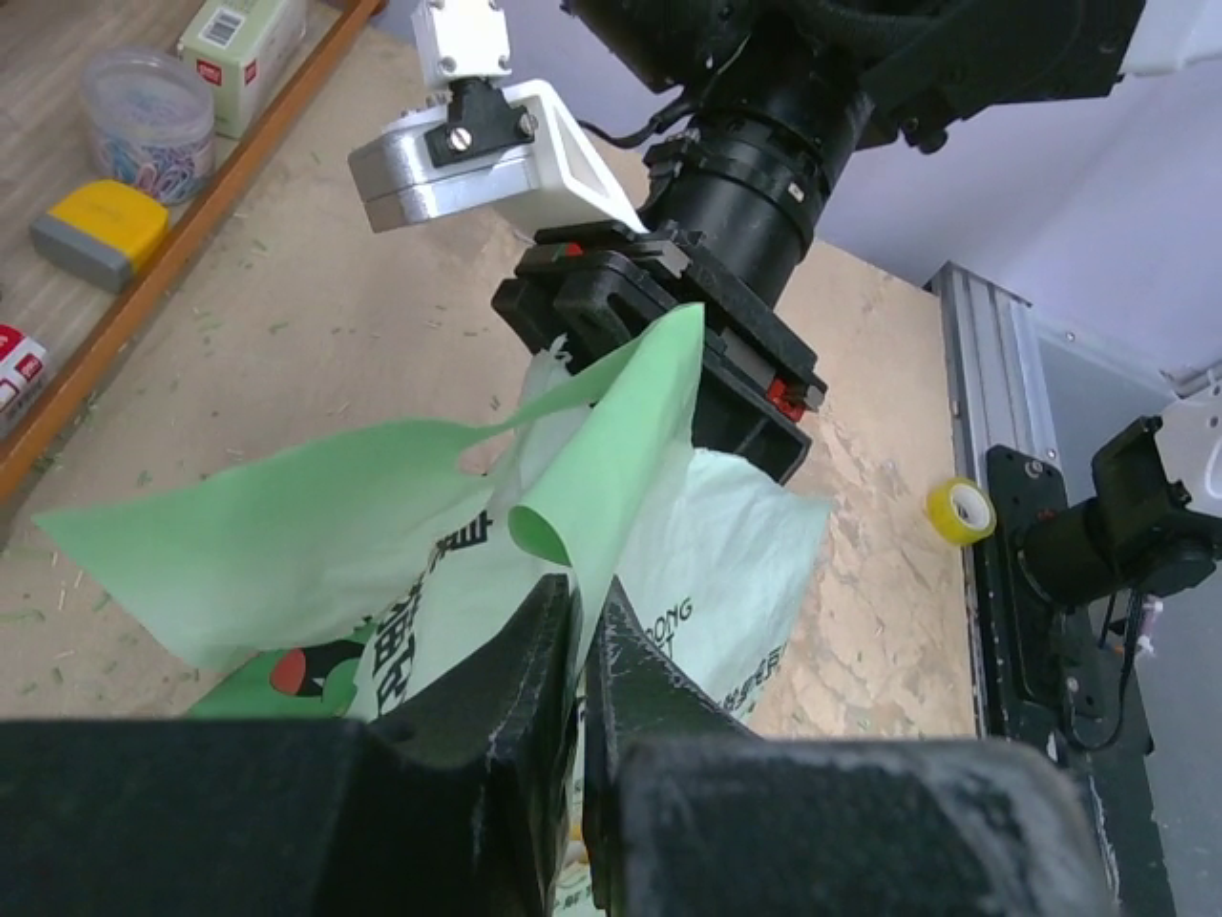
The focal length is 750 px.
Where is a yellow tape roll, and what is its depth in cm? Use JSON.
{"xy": [957, 509], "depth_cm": 52.3}
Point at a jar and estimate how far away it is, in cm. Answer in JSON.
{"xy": [149, 119], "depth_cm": 37.9}
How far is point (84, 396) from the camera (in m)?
0.350
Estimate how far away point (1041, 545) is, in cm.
50.9
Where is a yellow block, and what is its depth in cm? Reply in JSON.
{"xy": [96, 220], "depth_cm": 36.9}
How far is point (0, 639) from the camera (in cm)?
29.7
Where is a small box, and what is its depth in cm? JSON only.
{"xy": [239, 42], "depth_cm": 41.7}
